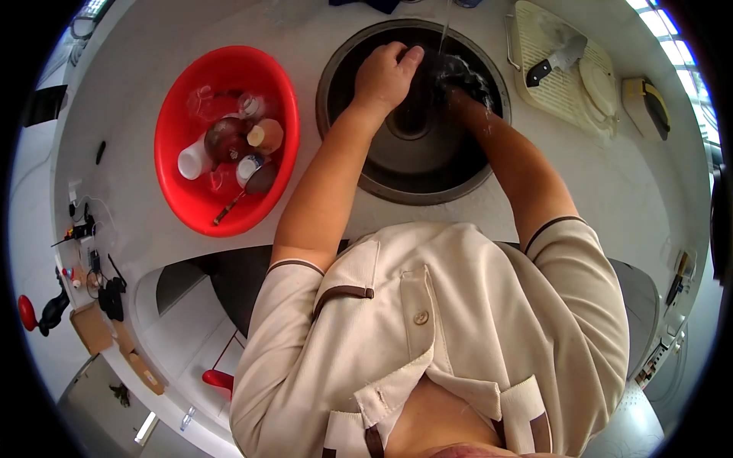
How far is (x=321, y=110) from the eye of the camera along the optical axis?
371 millimetres

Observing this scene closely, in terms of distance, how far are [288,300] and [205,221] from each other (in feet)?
0.801

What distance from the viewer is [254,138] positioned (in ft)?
1.039

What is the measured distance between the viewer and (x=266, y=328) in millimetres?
188

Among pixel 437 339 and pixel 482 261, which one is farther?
pixel 482 261

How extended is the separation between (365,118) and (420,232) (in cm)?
16.1

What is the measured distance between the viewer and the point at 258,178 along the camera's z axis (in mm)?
344

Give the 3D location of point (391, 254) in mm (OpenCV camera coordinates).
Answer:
(23, 31, 261)

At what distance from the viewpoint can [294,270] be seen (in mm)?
241

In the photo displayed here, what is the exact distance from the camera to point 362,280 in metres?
0.213

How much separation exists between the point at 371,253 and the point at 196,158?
13.65 inches

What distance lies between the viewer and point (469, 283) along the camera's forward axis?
18.1cm

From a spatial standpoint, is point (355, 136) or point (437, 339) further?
point (355, 136)

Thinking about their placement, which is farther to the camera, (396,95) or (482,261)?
(396,95)

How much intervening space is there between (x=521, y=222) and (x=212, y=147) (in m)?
0.462

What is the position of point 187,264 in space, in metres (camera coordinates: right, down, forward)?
(-1.462, 0.306, 1.436)

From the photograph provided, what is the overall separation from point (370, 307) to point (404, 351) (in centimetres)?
4.8

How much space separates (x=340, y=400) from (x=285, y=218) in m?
0.213

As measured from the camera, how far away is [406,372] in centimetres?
13.5

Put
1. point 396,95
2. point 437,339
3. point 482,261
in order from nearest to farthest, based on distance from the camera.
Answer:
1. point 437,339
2. point 482,261
3. point 396,95

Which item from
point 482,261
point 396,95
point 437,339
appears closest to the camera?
point 437,339

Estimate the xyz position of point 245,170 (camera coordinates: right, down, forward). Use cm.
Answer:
(-20.4, -9.0, 33.5)

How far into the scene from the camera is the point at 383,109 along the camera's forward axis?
25.0 centimetres
